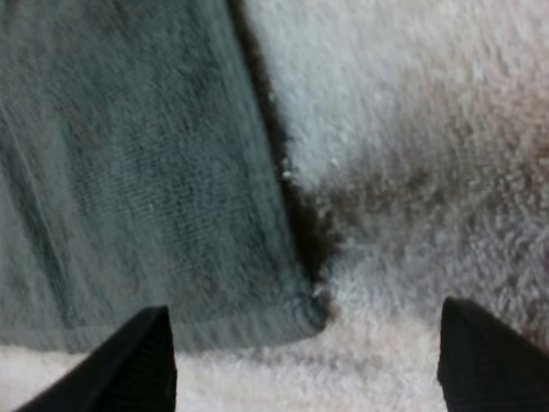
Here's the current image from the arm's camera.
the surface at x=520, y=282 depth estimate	11.4 centimetres
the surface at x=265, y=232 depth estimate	16.0 centimetres
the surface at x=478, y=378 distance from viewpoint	9.9 centimetres
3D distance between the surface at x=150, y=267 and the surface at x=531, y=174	14.8 centimetres
